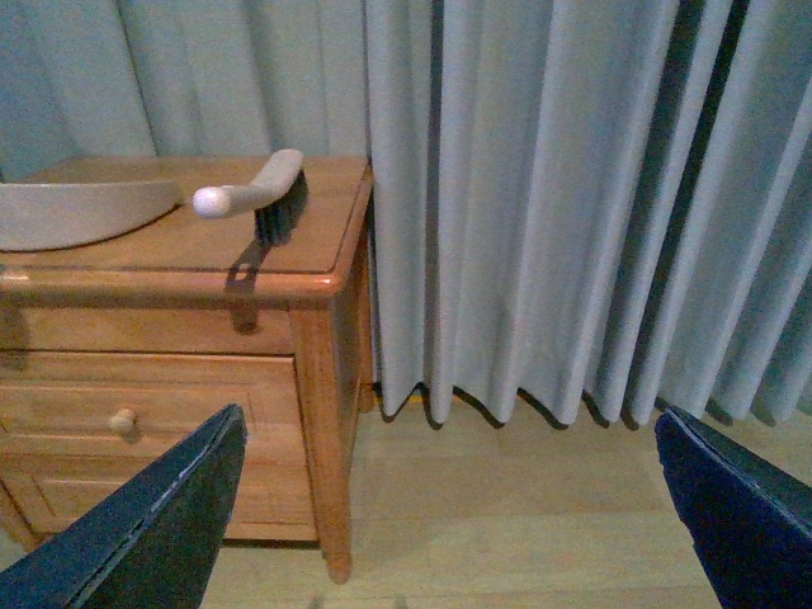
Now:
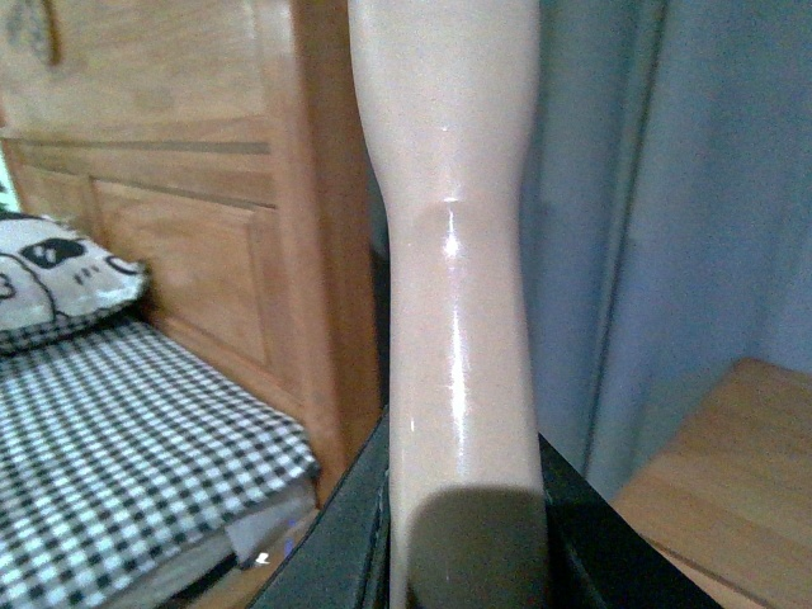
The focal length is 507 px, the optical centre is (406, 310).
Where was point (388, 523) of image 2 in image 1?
on the gripper
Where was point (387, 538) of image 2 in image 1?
on the gripper
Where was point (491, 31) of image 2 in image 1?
out of view
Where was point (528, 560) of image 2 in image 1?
on the gripper
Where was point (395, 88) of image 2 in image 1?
out of view
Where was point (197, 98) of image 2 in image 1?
out of view
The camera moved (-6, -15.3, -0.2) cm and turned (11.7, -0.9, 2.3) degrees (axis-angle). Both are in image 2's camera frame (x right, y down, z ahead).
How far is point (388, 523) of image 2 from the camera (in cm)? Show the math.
In image 1: it moves with the camera, so can't triangulate
Depth: about 7.1 cm
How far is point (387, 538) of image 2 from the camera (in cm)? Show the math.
In image 1: it moves with the camera, so can't triangulate
Depth: about 7.1 cm
